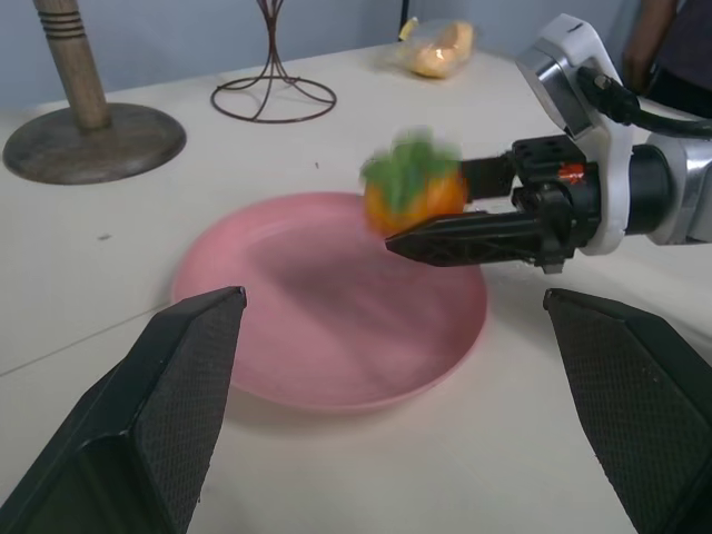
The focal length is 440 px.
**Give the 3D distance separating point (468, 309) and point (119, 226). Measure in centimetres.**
28.3 cm

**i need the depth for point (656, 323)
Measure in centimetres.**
7.5 cm

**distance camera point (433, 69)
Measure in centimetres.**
67.0 cm

